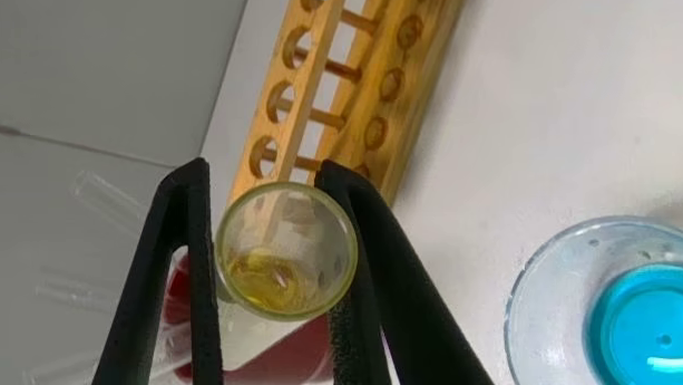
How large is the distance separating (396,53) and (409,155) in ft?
0.197

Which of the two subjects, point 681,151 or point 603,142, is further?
point 603,142

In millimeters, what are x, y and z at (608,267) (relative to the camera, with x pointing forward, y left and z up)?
(336, -112, -33)

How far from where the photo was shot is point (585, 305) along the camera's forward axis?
1.117ft

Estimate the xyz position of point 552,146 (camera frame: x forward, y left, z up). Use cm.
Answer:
(36.8, -9.7, 2.1)

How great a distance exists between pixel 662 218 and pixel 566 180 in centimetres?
4.6

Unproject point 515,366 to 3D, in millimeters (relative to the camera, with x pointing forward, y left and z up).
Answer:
(352, -78, -81)

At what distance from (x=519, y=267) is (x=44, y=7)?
1.162 ft

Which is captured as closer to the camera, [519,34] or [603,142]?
[603,142]

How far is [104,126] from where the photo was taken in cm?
53.5

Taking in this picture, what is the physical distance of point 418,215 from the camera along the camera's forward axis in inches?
16.50

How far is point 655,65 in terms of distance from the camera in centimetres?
34.2

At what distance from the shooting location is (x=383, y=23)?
0.443m

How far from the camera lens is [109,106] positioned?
0.534 meters

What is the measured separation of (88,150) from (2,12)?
12.1 cm

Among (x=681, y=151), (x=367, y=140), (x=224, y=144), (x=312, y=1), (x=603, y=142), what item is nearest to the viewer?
(x=681, y=151)

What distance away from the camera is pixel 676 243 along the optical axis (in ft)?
1.041

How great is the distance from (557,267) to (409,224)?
0.093m

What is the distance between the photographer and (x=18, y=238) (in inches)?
20.29

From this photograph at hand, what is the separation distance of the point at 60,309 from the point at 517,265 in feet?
1.207

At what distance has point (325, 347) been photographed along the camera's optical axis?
0.418 m

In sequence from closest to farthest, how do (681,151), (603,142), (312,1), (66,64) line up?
(681,151)
(603,142)
(312,1)
(66,64)

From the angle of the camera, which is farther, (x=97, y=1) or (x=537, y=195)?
(x=97, y=1)
